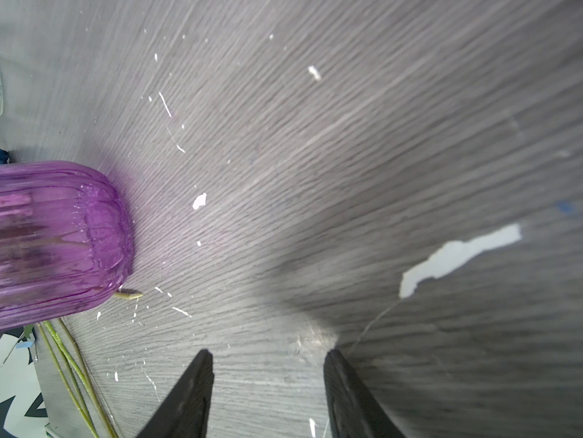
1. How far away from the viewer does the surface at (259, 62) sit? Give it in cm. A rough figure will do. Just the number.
10
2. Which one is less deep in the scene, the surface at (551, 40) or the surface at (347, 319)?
surface at (551, 40)
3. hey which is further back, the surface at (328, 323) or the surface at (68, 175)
surface at (68, 175)
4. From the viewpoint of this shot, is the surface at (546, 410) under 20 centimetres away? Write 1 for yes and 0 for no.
1
